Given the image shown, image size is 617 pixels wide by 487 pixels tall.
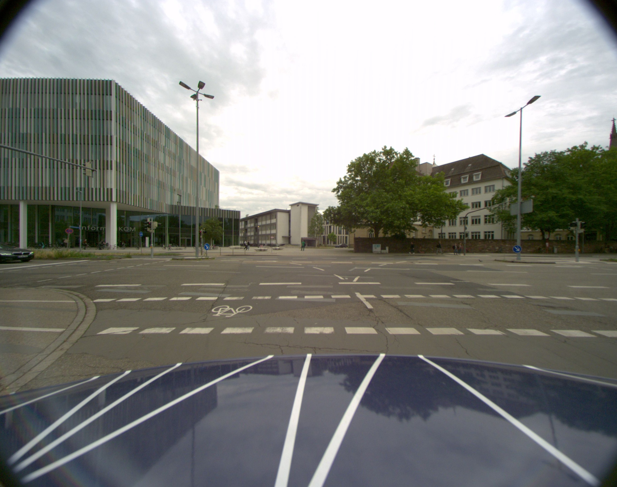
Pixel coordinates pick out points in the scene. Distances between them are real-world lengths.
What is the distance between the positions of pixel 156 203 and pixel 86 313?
164 ft

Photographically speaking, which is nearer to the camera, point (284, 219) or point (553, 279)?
point (553, 279)

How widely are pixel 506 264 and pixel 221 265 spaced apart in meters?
19.1

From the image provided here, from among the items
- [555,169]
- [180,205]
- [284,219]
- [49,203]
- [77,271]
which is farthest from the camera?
[284,219]

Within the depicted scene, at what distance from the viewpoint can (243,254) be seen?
29.2 m

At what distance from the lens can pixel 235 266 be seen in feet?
45.7

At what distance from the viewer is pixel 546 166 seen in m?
34.9

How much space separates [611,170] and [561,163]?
321 inches

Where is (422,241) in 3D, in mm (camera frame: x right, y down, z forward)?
(17472, -630, 33630)

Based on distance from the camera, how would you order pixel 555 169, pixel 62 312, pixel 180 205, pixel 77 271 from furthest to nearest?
pixel 180 205, pixel 555 169, pixel 77 271, pixel 62 312

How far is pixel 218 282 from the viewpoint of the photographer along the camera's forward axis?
8793mm

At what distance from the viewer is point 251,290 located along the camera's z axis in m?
7.51

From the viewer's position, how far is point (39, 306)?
226 inches

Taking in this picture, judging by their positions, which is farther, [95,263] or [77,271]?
[95,263]

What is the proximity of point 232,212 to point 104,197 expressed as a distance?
26262mm

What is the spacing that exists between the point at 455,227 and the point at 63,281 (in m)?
61.5

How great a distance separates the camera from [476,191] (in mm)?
47581

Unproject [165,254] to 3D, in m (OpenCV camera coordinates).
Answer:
(-18.14, 1.09, 27.22)

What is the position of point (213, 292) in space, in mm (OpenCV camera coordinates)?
(-3188, 1536, 7169)

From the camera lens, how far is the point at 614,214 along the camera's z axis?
3343 cm

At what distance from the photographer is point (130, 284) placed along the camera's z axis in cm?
865

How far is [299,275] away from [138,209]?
49907mm

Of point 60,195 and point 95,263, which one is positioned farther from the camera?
point 60,195
